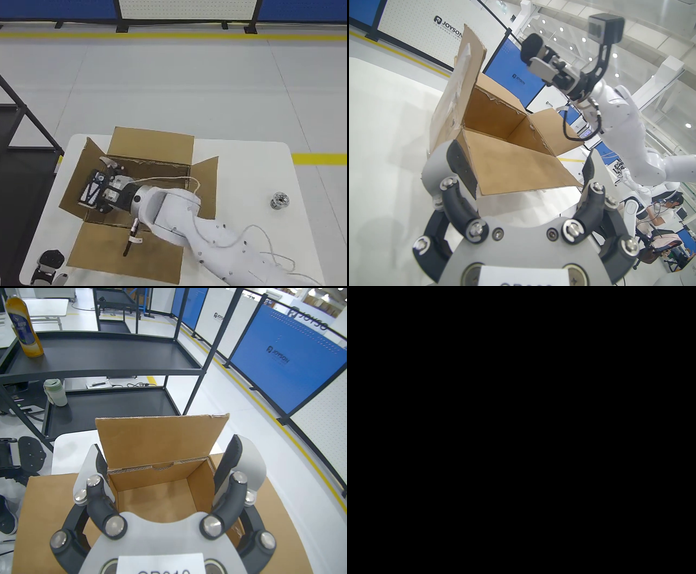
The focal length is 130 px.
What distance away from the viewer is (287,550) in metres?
0.219

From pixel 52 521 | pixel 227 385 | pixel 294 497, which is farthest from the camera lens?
pixel 227 385

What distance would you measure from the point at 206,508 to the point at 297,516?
1.438 m

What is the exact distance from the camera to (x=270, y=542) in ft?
0.205

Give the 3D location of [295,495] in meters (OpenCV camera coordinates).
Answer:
(1.255, 0.627, 1.213)

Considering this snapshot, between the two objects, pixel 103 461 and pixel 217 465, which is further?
pixel 217 465

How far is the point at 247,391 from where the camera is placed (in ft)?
7.042

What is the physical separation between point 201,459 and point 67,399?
0.862 meters

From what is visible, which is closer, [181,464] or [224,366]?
[181,464]

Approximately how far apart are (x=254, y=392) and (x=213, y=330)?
1.613 m

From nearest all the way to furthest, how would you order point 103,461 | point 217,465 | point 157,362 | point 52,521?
point 103,461, point 52,521, point 217,465, point 157,362

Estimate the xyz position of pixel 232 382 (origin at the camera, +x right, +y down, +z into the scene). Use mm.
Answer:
(1101, -850, 2198)

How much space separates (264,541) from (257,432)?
1.860 m

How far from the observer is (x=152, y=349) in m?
0.631

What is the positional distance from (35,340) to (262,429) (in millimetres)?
2118

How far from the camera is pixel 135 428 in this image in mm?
200

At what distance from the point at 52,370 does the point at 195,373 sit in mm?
543

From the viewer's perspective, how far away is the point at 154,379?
1.636 meters

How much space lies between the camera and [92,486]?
0.081 meters

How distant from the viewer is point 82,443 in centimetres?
43.0

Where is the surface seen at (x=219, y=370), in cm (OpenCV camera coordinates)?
(93.1, -113.9, 236.0)

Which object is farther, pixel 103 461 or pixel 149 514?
pixel 149 514

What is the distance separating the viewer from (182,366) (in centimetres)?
59.2
